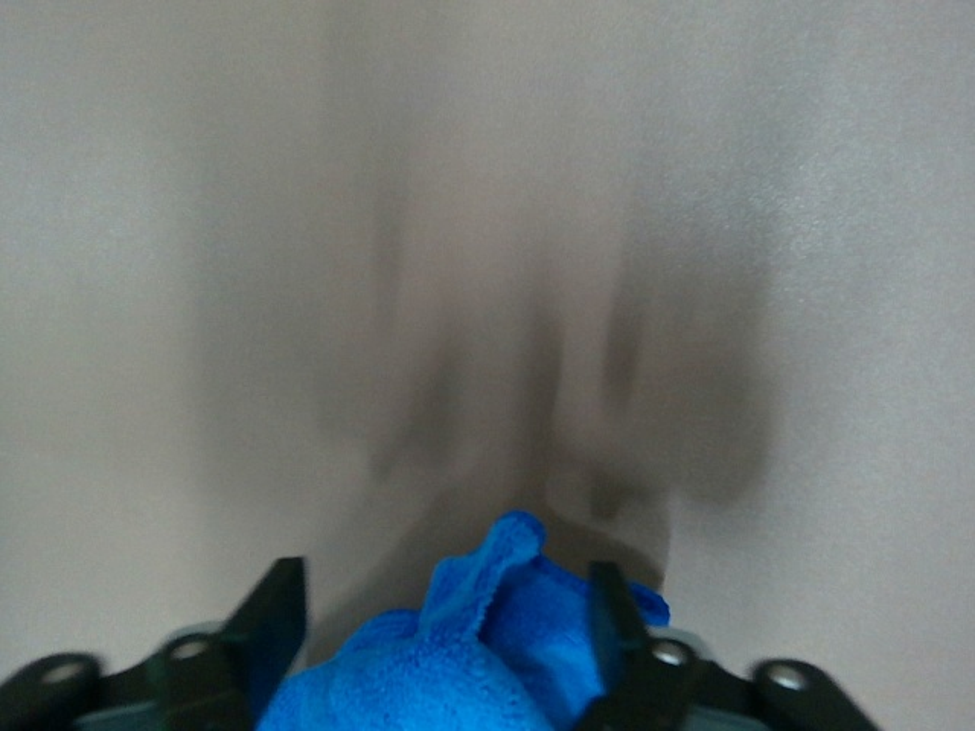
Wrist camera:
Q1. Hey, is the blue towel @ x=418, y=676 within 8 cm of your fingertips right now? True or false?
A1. True.

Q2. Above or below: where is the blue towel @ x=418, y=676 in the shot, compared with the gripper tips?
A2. Below.

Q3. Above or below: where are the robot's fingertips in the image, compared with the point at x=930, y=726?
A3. Above.

